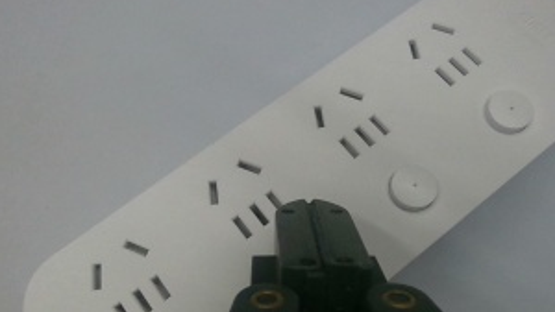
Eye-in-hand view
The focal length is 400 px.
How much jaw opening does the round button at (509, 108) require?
1.4 cm
